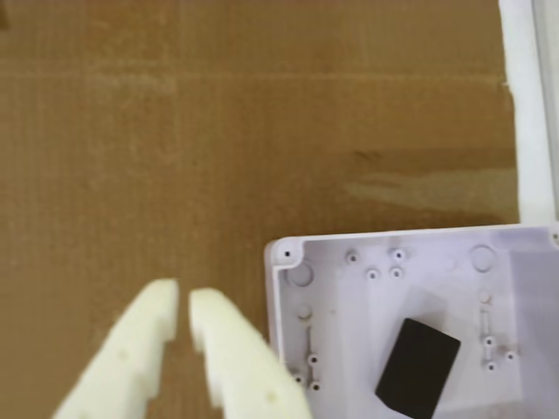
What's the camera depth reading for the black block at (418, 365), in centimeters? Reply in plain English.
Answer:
Somewhere near 31.4 cm.
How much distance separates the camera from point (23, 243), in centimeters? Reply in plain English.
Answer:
The depth is 31.0 cm.
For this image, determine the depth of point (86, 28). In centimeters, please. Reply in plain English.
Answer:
Approximately 31.8 cm.
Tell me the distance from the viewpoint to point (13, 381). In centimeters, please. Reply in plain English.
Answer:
Point (13, 381) sits about 31.3 cm away.
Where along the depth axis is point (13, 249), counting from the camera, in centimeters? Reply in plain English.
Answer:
Maybe 30.9 cm.
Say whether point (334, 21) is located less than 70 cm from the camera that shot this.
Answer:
Yes
